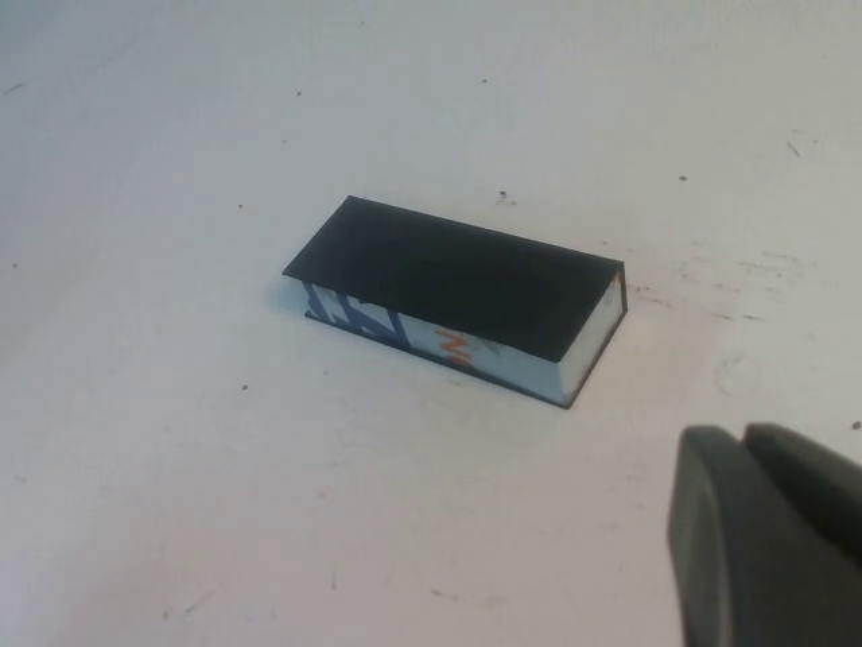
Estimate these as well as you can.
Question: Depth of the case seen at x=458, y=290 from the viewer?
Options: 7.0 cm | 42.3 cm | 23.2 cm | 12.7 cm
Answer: 42.3 cm

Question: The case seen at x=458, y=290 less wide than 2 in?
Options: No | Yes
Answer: No

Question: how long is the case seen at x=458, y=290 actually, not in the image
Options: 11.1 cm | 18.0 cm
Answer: 18.0 cm

